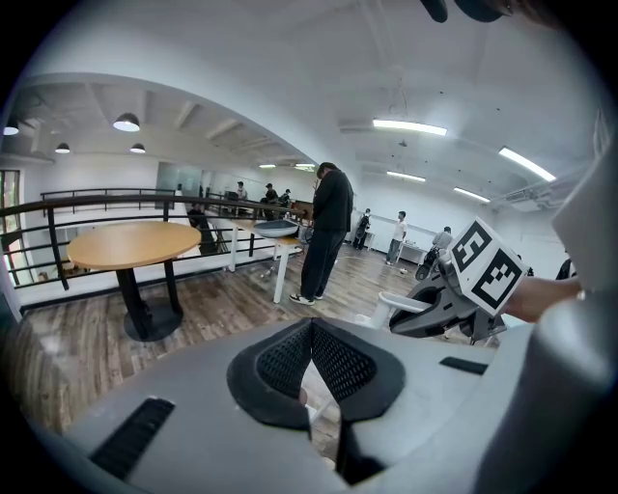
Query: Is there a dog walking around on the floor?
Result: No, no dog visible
Query: the depth at the point at (x=410, y=252)? A rough figure will do. Tell me briefly.
Result: The point at (x=410, y=252) sits about 500 centimetres away.
Query: Guess how far the point at (x=385, y=286) is from the lens. A rough figure will do. Tell me briefly.
Result: 268 centimetres, roughly.
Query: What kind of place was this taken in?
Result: It's a large indoor room with white walls, a railing and people standing around.
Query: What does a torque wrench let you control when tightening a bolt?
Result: The tightening torque applied
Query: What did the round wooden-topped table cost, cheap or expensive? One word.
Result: Unknown
Query: Need to know the nearer one: the spot at (x=401, y=306) or the point at (x=301, y=149). Tell me briefly.
Result: The spot at (x=401, y=306) is closer.
Query: Compute the depth of the point at (x=246, y=251) in camera coordinates. A rough figure will do. Tell me briefly.
Result: About 247 centimetres.
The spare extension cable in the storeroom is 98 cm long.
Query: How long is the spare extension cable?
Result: 98 cm
